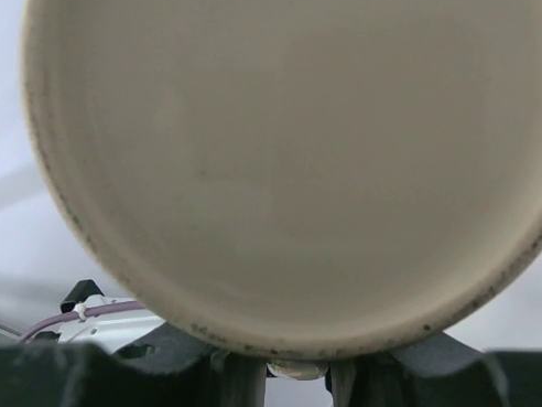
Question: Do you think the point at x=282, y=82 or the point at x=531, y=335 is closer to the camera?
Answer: The point at x=282, y=82 is closer to the camera.

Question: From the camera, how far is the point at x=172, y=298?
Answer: It's roughly 0.076 metres from the lens.

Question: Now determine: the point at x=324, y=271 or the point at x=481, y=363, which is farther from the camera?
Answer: The point at x=324, y=271 is the more distant one.

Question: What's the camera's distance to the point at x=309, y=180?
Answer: Close to 0.076 metres.

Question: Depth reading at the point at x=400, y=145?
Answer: Looks like 0.075 metres.

